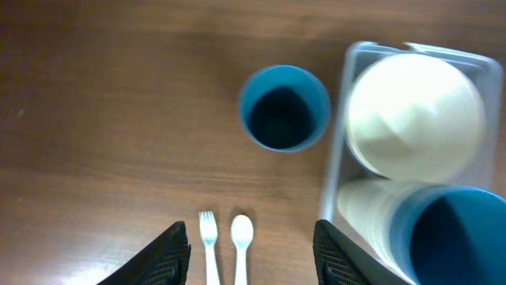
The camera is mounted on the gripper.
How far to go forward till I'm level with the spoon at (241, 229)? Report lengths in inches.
Estimated 9.5in.

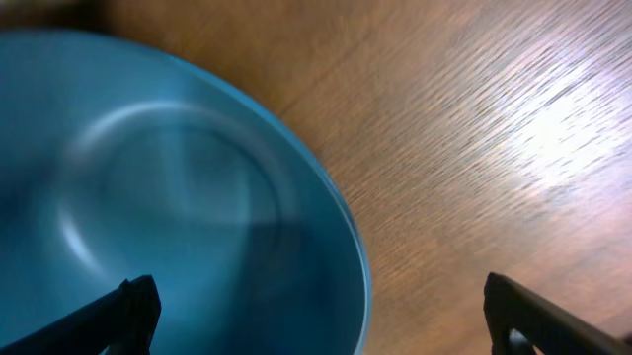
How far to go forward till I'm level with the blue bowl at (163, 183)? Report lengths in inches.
Estimated 2.9in.

